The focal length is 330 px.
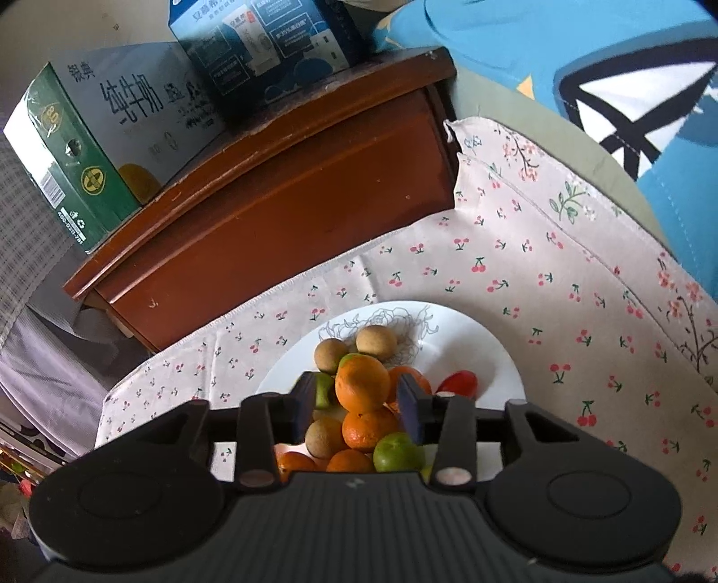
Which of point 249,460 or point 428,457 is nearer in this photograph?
point 249,460

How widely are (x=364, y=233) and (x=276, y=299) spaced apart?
120mm

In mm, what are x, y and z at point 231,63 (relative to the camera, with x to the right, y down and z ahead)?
(-191, -367, 392)

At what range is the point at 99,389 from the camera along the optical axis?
1.574 feet

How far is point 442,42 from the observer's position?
0.694 feet

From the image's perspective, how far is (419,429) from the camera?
9.1 centimetres

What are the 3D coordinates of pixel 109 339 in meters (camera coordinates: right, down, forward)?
(-0.461, 0.072, 0.501)

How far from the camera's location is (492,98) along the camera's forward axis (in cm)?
20.1

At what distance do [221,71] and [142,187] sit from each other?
28.6 centimetres

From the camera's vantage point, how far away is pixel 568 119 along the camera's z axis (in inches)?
5.16

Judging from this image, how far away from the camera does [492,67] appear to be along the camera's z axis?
173 mm

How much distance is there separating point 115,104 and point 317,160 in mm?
236

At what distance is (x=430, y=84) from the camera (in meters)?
0.258

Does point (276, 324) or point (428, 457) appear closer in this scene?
point (428, 457)

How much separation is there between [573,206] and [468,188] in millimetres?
146

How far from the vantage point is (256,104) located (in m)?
0.446

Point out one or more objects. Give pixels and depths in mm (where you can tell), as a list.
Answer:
- green carton (76, 165)
- blue box (269, 40): 358 mm

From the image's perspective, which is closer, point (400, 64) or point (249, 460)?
point (249, 460)
